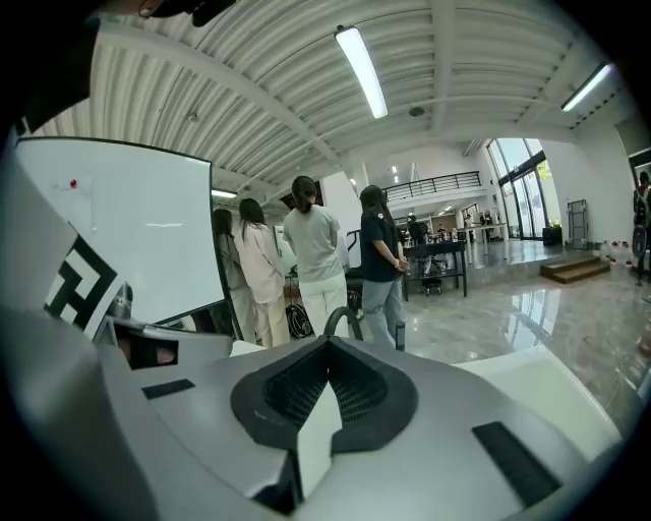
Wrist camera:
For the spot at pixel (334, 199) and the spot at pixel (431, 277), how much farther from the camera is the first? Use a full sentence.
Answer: The depth gap between the spot at pixel (431, 277) and the farther spot at pixel (334, 199) is 1.14 m.
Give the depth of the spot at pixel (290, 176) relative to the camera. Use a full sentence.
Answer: The range from the camera to the spot at pixel (290, 176) is 3.22 m.
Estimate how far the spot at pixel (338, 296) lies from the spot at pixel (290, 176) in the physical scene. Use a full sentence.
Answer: The 3D distance between the spot at pixel (290, 176) and the spot at pixel (338, 296) comes to 3.22 m.
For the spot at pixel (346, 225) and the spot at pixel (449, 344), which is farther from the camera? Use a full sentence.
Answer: Of the spot at pixel (346, 225) and the spot at pixel (449, 344), the camera is farther from the spot at pixel (346, 225).
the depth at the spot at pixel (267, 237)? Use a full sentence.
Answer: From where the picture was taken, the spot at pixel (267, 237) is about 1.14 m away.
